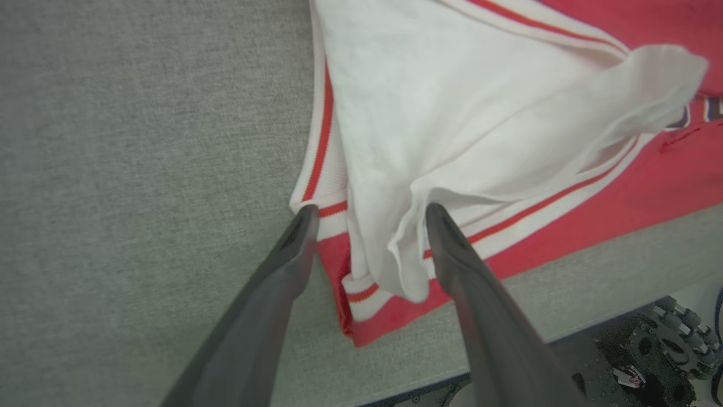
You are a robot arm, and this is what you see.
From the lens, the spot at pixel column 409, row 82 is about 10.8 cm away.
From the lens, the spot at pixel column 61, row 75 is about 9.4 cm away.
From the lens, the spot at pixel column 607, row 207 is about 13.3 cm away.
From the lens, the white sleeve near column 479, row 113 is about 11.6 cm away.
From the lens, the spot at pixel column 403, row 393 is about 12.8 cm away.
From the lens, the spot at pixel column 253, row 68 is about 10.5 cm away.
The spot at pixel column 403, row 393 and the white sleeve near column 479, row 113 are 13.3 cm apart.
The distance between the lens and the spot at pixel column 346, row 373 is 12.1 cm.
